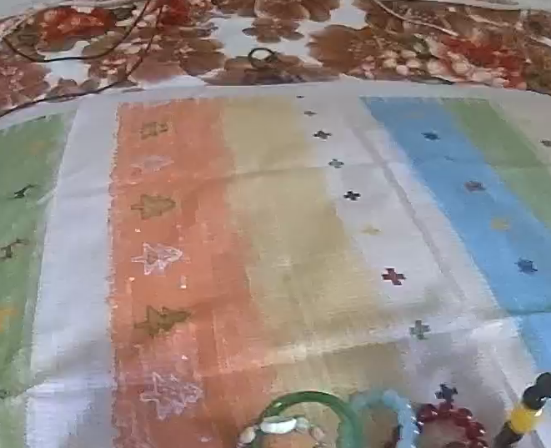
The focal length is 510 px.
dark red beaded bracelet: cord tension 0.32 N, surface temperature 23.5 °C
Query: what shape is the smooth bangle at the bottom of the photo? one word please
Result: round
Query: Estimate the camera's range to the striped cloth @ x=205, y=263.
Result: ~429 millimetres
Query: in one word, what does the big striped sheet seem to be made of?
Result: fabric
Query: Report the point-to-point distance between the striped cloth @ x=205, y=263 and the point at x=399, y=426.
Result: ~210 millimetres
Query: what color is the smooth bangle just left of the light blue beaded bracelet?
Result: it's green
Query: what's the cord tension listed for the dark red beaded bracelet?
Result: 0.32 N
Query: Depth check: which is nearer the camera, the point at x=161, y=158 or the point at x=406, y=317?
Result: the point at x=406, y=317
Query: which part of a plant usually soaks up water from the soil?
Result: the roots
